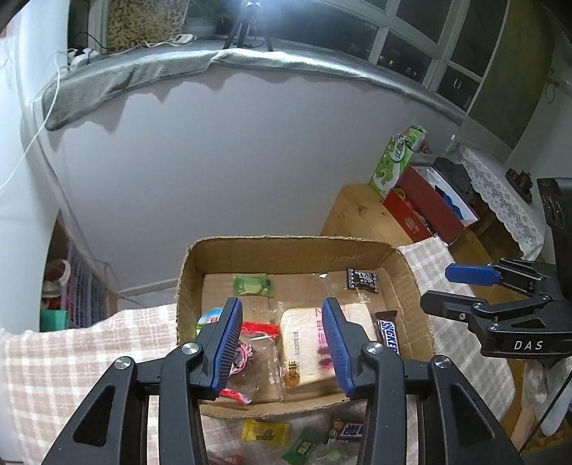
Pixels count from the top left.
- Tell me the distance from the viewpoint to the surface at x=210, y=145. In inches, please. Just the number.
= 21.2
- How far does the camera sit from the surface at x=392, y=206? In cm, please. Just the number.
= 82.1
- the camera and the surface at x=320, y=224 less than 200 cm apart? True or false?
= true
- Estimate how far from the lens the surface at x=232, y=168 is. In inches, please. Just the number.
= 24.6
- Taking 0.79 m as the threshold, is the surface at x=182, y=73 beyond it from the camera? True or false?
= false
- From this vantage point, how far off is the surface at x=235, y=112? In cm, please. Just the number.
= 49.9
